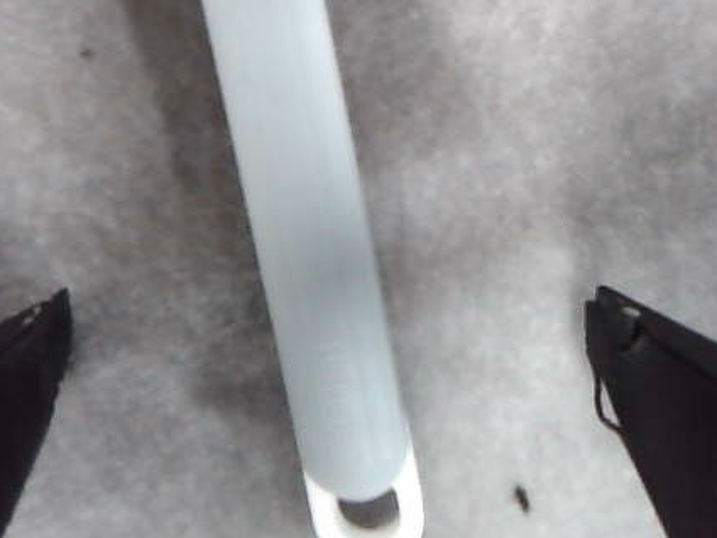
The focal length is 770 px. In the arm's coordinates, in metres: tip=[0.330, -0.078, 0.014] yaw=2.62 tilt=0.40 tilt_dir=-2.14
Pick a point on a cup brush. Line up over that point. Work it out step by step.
Cup brush: pixel (286, 176)
Spot straight below the gripper: (332, 317)
Offset right in the image: about -0.007 m
Offset up in the image: about 0.024 m
Image right, in the arm's axes = (cos(yaw), sin(yaw)) = (cos(2.62), sin(2.62)) = (-0.867, 0.498)
Image up, in the arm's axes = (-sin(yaw), cos(yaw)) = (-0.498, -0.867)
Move = offset right * image right + offset up * image up = -0.007 * (-0.867, 0.498) + 0.024 * (-0.498, -0.867) = (-0.006, -0.024) m
Target = tip + move = (0.330, -0.078) + (-0.006, -0.024) = (0.324, -0.102) m
Distance to move = sqrt((-0.006)^2 + (-0.024)^2) = 0.025 m
Lined up before moving (within 0.02 m)? 0.025 >= 0.02, so no
